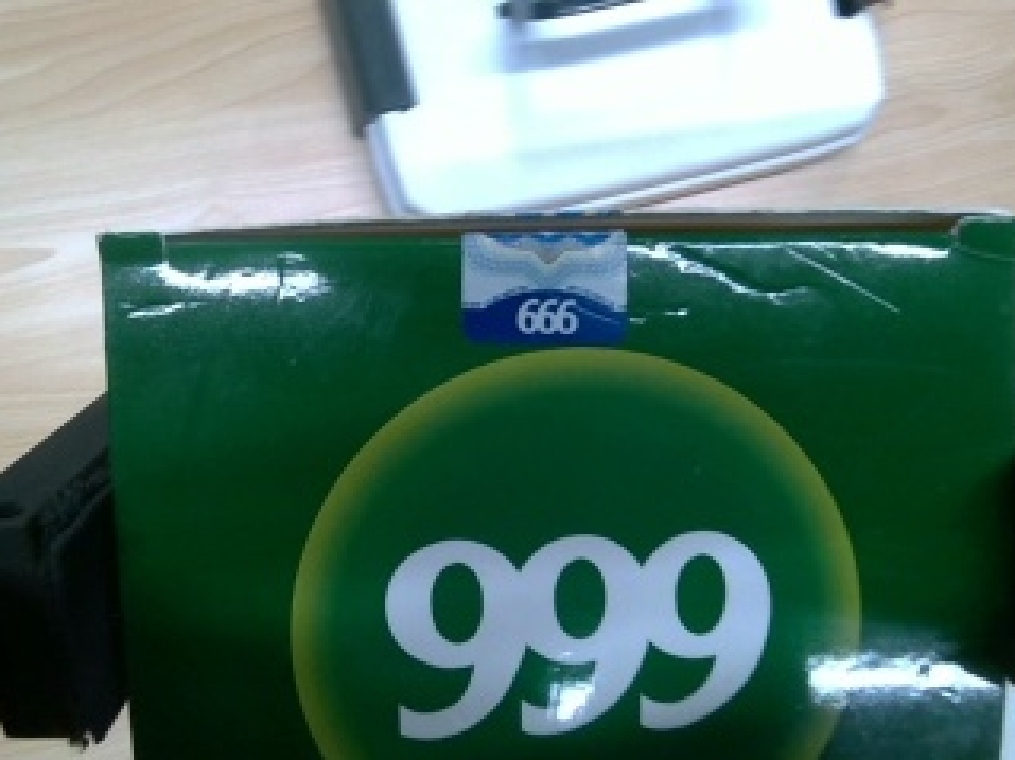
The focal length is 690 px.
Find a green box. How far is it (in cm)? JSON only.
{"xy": [561, 469], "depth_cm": 6.6}
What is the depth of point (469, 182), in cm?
29.8
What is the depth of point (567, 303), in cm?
6.5
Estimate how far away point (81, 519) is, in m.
0.066
